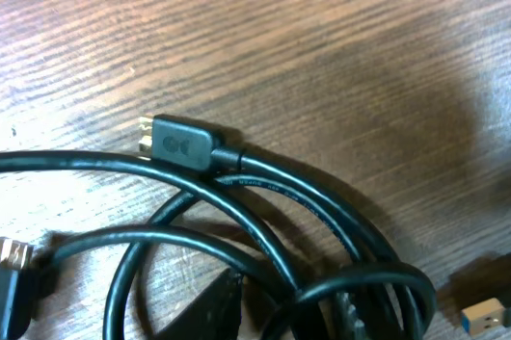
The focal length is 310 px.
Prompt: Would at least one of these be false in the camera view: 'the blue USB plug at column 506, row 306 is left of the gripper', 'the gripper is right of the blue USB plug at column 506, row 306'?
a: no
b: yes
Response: b: yes

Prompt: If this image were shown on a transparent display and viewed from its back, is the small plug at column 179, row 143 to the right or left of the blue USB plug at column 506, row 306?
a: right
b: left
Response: a: right

